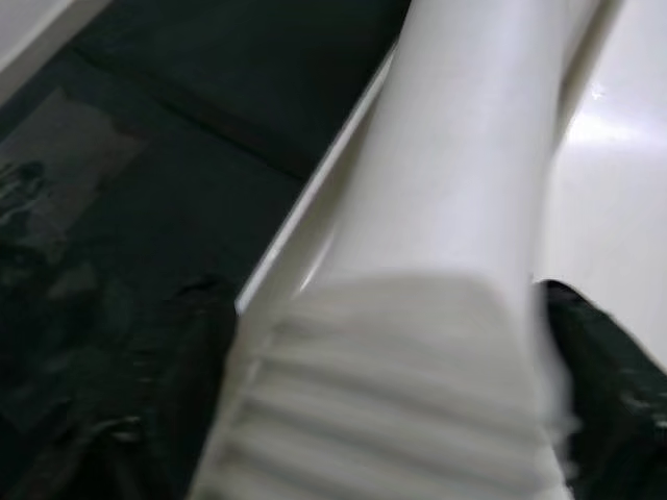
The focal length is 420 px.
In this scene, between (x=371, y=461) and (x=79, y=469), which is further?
(x=371, y=461)

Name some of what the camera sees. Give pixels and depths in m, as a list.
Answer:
- tube [459, 208]: 0.086 m

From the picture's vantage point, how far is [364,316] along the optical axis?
0.086 meters

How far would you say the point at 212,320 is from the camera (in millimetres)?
84

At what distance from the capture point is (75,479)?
5.5 cm

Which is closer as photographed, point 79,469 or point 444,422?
point 79,469

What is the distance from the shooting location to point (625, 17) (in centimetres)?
14.1

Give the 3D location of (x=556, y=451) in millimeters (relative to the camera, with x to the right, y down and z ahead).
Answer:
(41, 38, 77)

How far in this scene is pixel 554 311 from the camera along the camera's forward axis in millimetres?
87

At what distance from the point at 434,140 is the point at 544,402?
0.056 m

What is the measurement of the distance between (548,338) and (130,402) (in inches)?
3.04

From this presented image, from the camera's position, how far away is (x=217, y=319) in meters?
0.084

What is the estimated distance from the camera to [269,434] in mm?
84

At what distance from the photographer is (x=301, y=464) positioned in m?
0.084

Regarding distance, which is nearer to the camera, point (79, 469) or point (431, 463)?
point (79, 469)

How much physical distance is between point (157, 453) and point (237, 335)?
0.86 inches

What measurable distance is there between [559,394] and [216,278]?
76 mm

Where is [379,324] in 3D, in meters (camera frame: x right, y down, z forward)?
(0.009, 0.016, 0.084)
